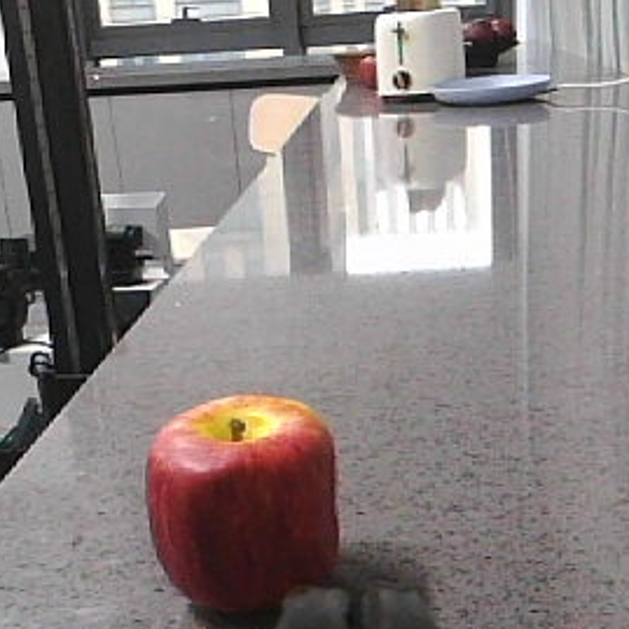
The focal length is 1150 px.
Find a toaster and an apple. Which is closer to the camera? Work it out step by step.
Toaster: pixel (415, 54), depth ≈ 224.0 cm
Apple: pixel (244, 503), depth ≈ 37.0 cm
Compare the depths: 37.0 < 224.0
Closer to the camera: apple
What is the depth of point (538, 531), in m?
0.45
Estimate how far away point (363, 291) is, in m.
0.84
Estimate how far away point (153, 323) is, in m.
0.79
